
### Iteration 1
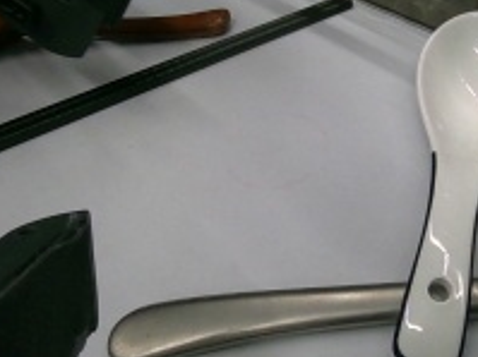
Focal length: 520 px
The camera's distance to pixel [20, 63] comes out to 27 cm.
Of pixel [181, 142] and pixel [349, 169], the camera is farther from pixel [181, 142].
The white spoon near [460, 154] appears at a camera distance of 16 cm.

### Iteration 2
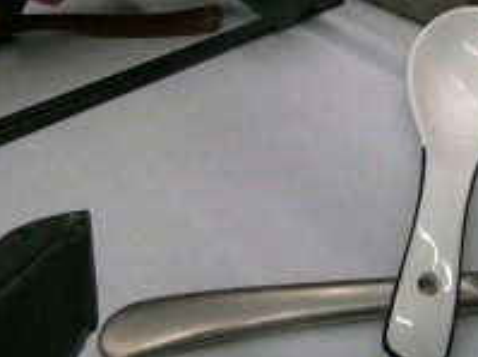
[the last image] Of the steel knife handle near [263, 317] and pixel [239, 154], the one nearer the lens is the steel knife handle near [263, 317].

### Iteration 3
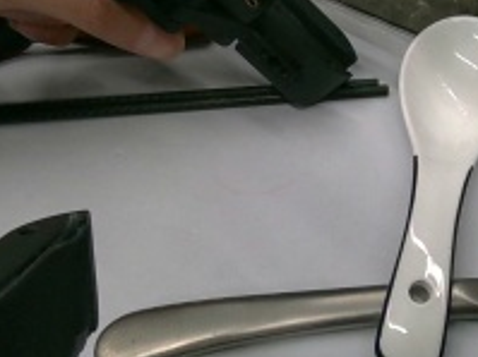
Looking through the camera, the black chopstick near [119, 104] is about 24 cm away.
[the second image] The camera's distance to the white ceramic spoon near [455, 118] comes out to 17 cm.

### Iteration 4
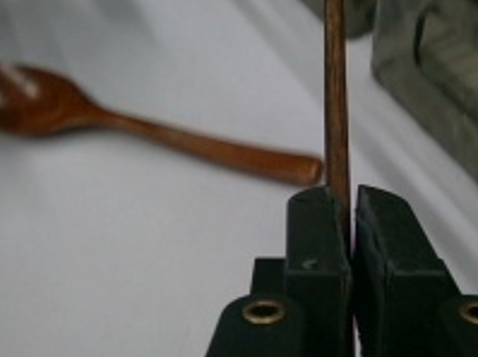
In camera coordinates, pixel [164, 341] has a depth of 19 cm.
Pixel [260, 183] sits 22 cm from the camera.
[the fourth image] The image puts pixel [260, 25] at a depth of 29 cm.
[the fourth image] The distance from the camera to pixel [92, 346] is 19 cm.
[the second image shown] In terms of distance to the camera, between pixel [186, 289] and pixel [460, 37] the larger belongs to pixel [460, 37].
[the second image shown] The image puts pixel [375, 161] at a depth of 18 cm.
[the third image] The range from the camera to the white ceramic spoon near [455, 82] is 18 cm.
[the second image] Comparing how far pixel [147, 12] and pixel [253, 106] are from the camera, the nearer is pixel [253, 106].
